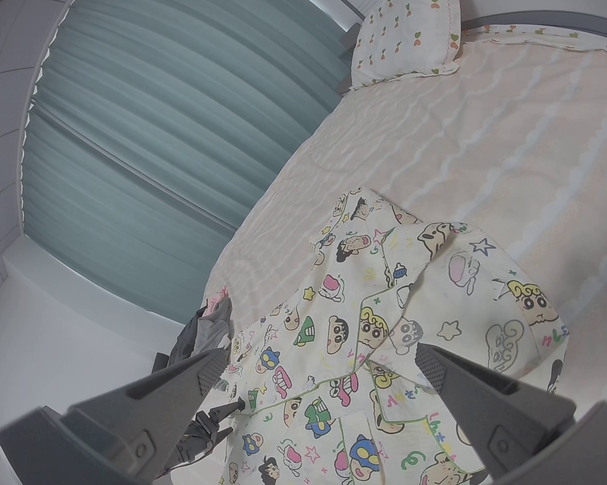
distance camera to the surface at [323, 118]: 52 in
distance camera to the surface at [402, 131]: 15 in
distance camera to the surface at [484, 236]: 6 in
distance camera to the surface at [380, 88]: 24 in
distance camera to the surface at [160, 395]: 2 in
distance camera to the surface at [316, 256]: 16 in
